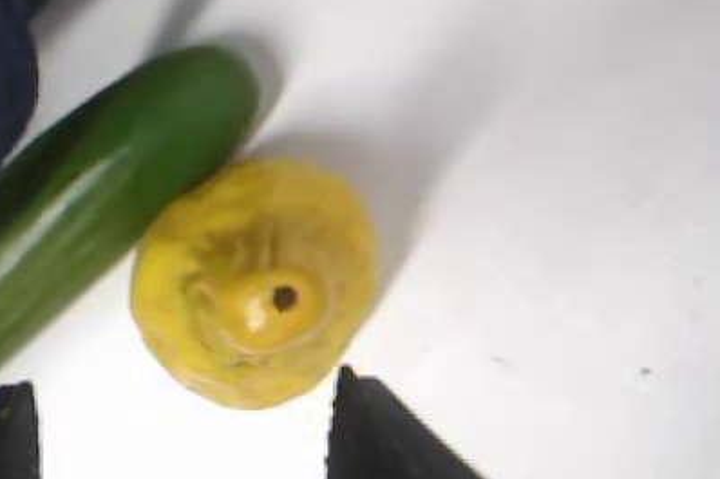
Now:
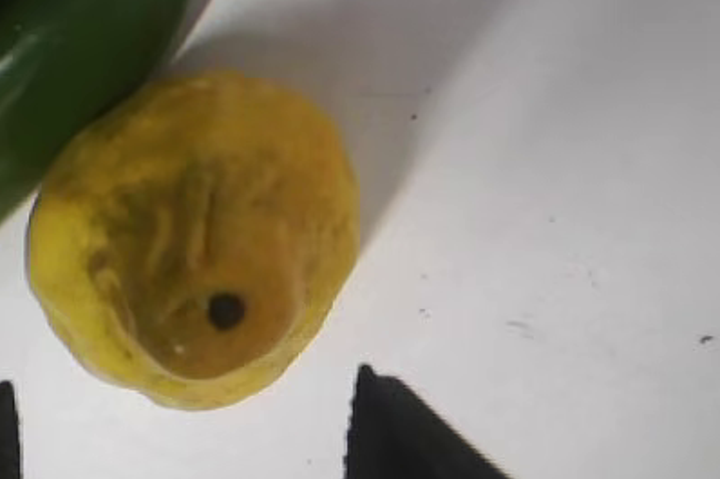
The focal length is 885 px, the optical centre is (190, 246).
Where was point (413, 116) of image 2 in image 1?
[419, 202]
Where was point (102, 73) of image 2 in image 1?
[190, 160]
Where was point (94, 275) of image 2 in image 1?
[186, 290]
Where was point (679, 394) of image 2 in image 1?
[629, 423]
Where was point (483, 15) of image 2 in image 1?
[470, 129]
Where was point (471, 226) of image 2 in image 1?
[464, 287]
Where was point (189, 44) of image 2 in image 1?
[251, 145]
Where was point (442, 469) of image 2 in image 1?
on the gripper
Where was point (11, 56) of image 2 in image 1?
[128, 145]
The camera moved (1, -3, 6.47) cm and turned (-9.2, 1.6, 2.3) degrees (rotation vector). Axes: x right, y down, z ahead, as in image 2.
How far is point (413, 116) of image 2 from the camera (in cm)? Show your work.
Match in image 1: (419, 202)
Lens distortion: small
With the camera's turn undone = (419, 202) rotated by (9.2, -1.6, -2.3) degrees = (393, 49)
Shift in y = 49 - 116 = -67 px
Pixels from centre = 49 - 246 = -197 px
Depth = (focal length * move down - pixels from centre * move ahead) / shift = (885 * (-3) - (-197) * 6.47) / (-67) = (-2655 - (-1274.59)) / (-67) = -1380.41 / (-67) = 20.6 cm
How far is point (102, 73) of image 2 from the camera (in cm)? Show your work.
Match in image 1: (190, 160)
Lens distortion: small
With the camera's turn undone = (190, 160) rotated by (9.2, -1.6, -2.3) degrees = (158, 14)
Shift in y = 14 - 73 = -59 px
Pixels from centre = 14 - 246 = -232 px
Depth = (focal length * move down - pixels from centre * move ahead) / shift = (885 * (-3) - (-232) * 6.47) / (-59) = (-2655 - (-1501.04)) / (-59) = -1153.96 / (-59) = 19.6 cm
